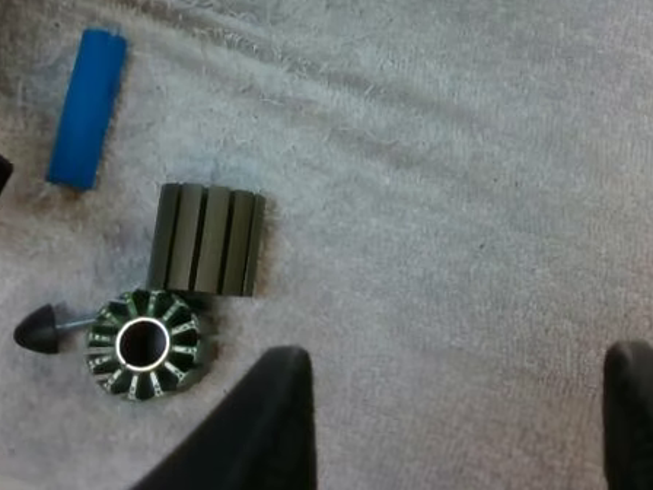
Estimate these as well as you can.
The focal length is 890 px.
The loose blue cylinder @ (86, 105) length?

6.6 cm.

